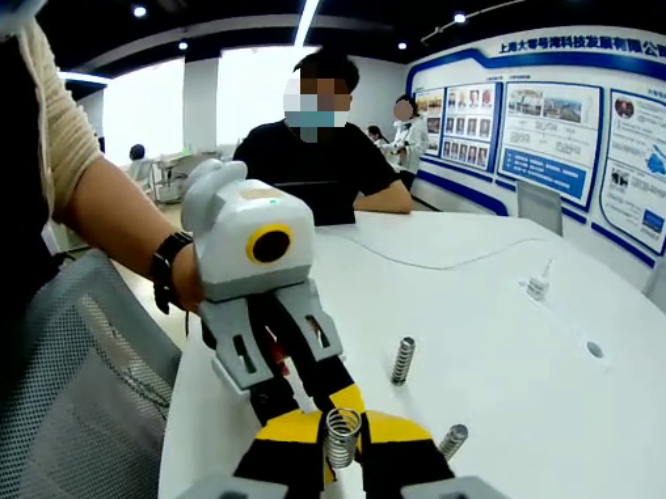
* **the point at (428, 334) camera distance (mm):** 332
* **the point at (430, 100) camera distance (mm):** 3515
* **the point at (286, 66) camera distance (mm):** 3686
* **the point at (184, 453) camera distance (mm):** 165
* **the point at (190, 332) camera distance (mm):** 318
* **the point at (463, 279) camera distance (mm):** 472
